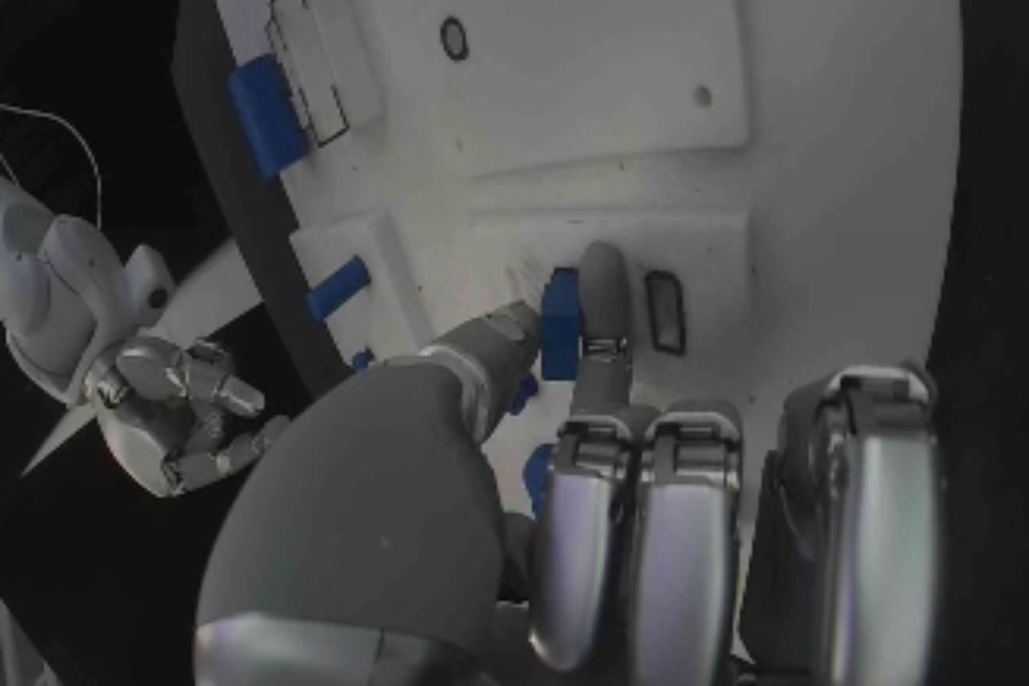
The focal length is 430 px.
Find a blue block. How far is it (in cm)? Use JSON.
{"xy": [262, 95], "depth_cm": 20.8}
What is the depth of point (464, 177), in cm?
16.5
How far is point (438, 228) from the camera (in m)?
0.194
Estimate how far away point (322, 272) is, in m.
0.291
